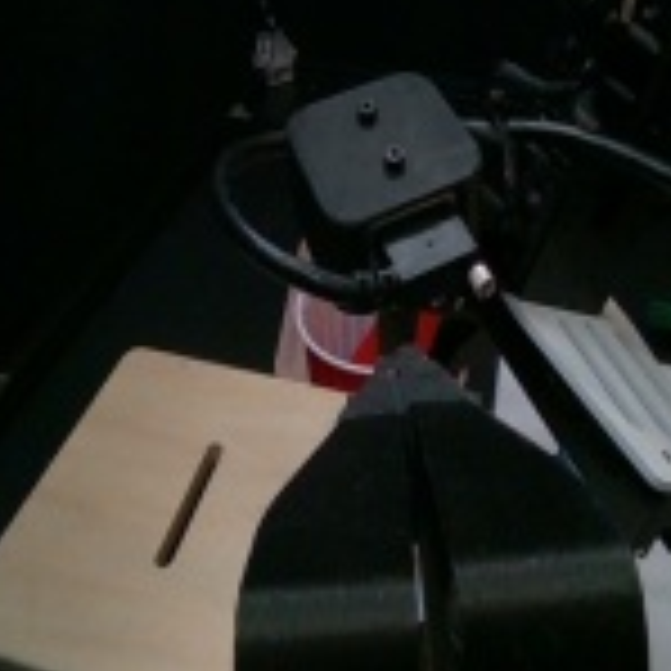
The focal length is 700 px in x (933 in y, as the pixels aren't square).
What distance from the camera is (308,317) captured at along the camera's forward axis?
40.8 centimetres

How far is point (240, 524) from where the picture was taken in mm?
306

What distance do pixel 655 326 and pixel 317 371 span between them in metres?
0.293

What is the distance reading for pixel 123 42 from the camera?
604 mm

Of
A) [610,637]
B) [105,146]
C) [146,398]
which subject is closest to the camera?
[610,637]

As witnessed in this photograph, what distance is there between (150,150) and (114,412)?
1.154ft

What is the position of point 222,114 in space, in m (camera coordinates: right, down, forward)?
(-0.125, -0.185, 0.776)

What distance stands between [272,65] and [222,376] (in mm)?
558

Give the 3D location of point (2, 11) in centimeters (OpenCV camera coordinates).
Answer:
(-22.6, -16.6, 47.7)

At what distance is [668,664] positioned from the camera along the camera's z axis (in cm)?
34.7

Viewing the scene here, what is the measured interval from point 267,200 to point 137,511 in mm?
401

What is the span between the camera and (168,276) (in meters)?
0.601

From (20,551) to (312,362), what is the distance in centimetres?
15.5

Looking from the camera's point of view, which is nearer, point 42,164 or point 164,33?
point 42,164

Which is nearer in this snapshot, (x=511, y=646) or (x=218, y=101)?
(x=511, y=646)

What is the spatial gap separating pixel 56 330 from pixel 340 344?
0.238 meters

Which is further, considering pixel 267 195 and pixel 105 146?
pixel 267 195

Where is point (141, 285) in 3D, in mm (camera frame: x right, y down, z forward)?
(-162, -32, 595)

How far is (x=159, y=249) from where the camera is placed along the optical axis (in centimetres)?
63.0

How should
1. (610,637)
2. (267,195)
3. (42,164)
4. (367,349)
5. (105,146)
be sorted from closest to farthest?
(610,637) < (367,349) < (42,164) < (105,146) < (267,195)

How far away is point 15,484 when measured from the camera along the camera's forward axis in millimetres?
458

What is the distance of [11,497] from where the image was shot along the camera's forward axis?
450 millimetres

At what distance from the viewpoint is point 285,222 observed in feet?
2.146
